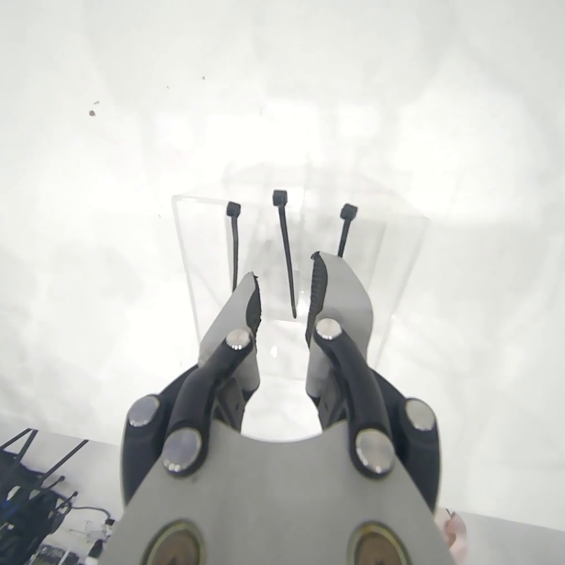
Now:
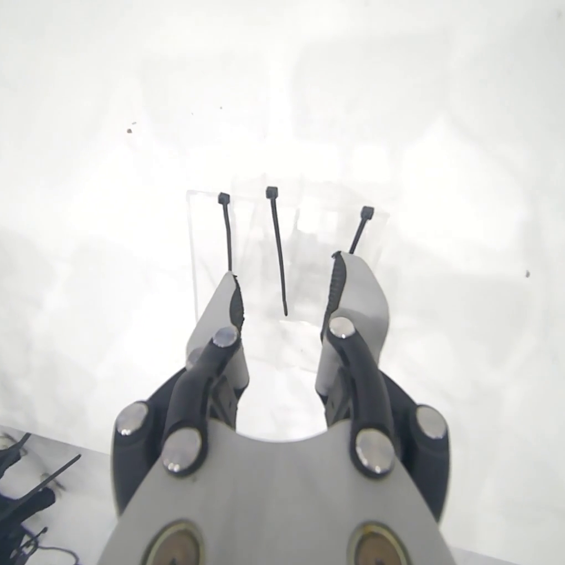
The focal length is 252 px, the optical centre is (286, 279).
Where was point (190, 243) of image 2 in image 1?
[181, 244]
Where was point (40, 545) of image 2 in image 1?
[73, 506]
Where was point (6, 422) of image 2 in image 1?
[16, 422]
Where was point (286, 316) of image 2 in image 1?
[295, 319]
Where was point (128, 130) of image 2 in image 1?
[89, 111]
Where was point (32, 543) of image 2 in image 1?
[66, 504]
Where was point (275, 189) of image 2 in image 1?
[283, 193]
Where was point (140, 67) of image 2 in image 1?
[91, 25]
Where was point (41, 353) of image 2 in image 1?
[38, 359]
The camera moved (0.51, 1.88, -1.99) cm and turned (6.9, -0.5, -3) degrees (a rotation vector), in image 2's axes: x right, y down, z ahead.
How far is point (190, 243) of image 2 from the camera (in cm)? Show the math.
Same point in image 1: (181, 244)
Lens distortion: small
With the camera's turn undone = (181, 244) rotated by (-6.9, 0.5, 3) degrees = (186, 269)
Shift in y = 269 - 243 = 26 px
Pixels from centre = 269 - 279 = -10 px
Depth = (focal length * move down - pixels from centre * move ahead) / shift = (252 * 1.88 - (-10) * (-1.99)) / 26 = (473.76 - 19.9) / 26 = 453.86 / 26 = 17.5 cm
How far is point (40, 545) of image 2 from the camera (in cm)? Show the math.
Same point in image 1: (73, 506)
Lens distortion: too large to triangulate
Estimated depth: about 304.5 cm
